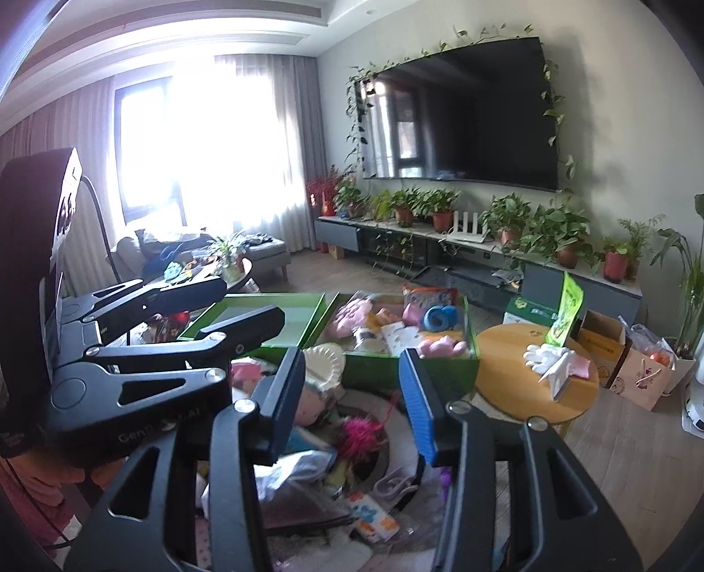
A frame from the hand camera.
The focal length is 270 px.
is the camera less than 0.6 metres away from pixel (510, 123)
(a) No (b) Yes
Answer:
a
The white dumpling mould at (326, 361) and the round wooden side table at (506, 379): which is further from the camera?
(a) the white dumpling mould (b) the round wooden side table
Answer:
b
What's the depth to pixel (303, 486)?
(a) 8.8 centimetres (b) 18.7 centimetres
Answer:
b
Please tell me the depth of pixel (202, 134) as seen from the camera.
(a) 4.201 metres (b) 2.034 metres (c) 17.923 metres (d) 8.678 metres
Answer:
b
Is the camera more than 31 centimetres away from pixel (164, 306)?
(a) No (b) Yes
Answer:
a
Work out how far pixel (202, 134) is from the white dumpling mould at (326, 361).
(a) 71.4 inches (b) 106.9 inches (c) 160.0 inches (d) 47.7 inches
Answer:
b
